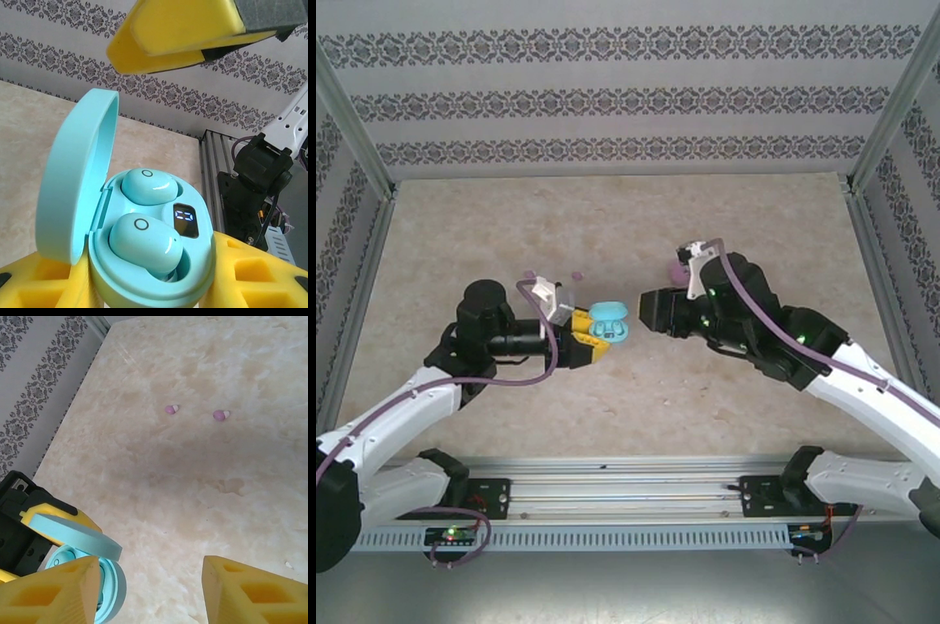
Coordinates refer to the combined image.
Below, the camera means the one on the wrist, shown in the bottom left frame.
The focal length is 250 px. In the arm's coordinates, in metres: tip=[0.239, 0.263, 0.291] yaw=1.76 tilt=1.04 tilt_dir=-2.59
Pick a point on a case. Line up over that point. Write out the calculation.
Case: at (108, 589)
Spot straight below the gripper: (270, 593)
Gap right in the image: about -0.047 m
Gap up in the image: about -0.003 m
Image right, in the arm's axes = (cos(yaw), sin(yaw)) = (cos(1.76), sin(1.76)) = (-0.188, 0.982)
Image up, in the arm's axes = (-sin(yaw), cos(yaw)) = (-0.982, -0.188)
Move = gap right * image right + gap up * image up = -0.047 * (-0.188, 0.982) + (-0.003) * (-0.982, -0.188) = (0.012, -0.046) m
Goal = tip + move = (0.239, 0.263) + (0.012, -0.046) = (0.251, 0.217) m
Distance to move = sqrt(0.012^2 + (-0.046)^2) = 0.048 m
Already lined up (within 0.02 m)? 0.048 >= 0.02, so no
